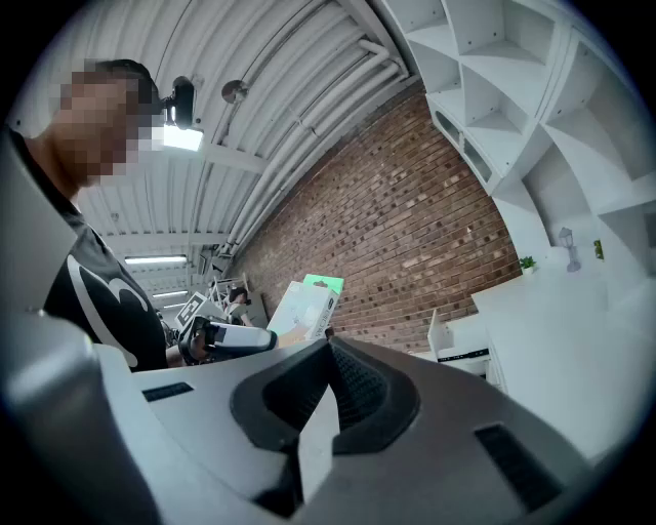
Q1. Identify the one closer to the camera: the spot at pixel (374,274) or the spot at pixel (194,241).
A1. Going with the spot at pixel (374,274).

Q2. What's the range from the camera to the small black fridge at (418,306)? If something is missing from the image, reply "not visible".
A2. not visible

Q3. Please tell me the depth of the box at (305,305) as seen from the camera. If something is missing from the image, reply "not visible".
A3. Roughly 0.18 m.

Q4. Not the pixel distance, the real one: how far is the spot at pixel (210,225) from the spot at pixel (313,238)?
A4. ~2.34 m

